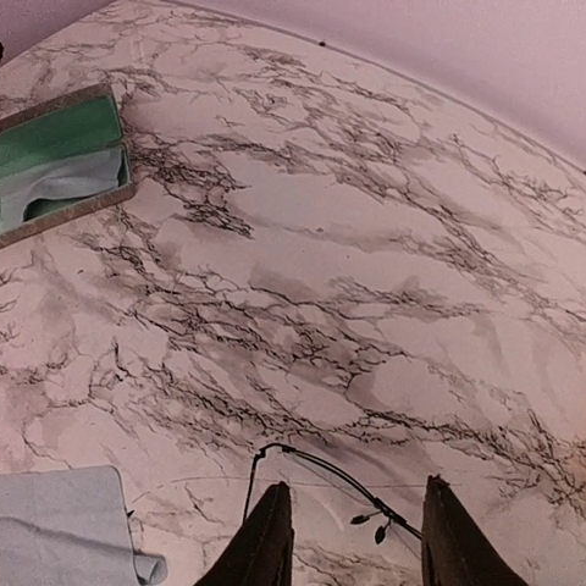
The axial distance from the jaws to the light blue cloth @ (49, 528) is 1.7 inches.
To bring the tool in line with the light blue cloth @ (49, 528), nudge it left.
